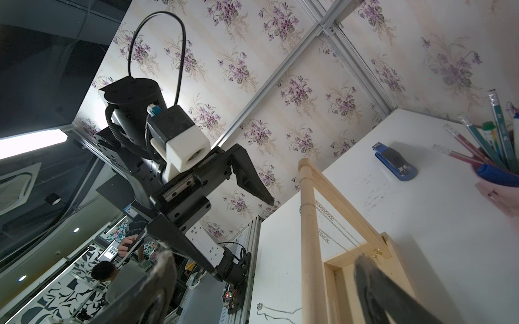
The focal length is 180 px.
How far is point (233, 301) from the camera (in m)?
0.612
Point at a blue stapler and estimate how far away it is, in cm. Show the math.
Pixel: (401, 168)
Edges: (374, 144), (412, 178)
Span in pixels = sqrt((412 - 374)^2 + (178 - 144)^2) = 51 px
Real span: about 13.0 cm
Distance from the camera = focal length * real span / span in pixels = 180 * 13.0 / 51 = 45.9 cm
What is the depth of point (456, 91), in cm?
39.2
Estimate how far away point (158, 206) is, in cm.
20.6
